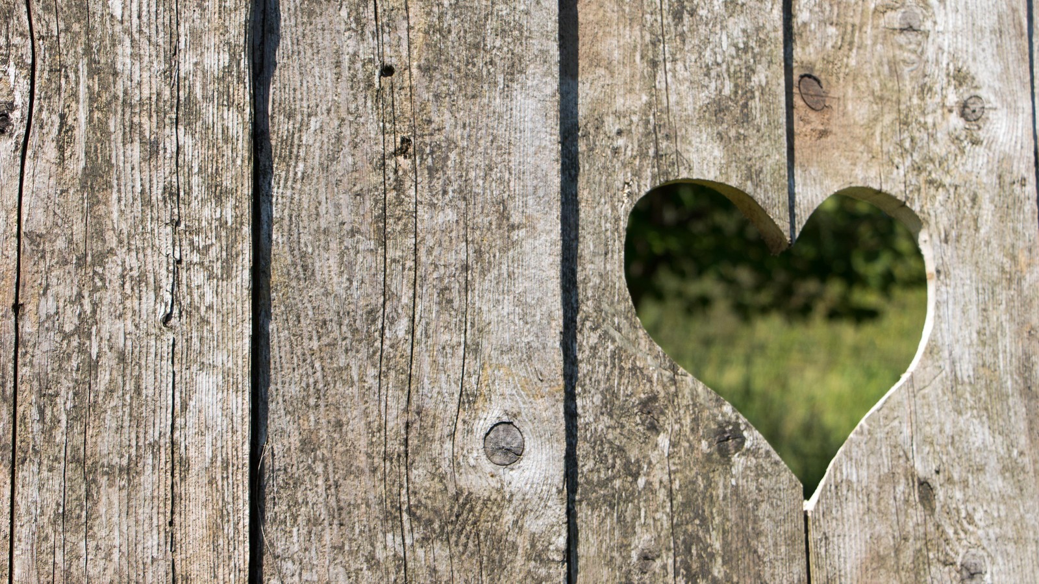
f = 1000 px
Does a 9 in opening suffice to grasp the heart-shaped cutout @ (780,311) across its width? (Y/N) Y
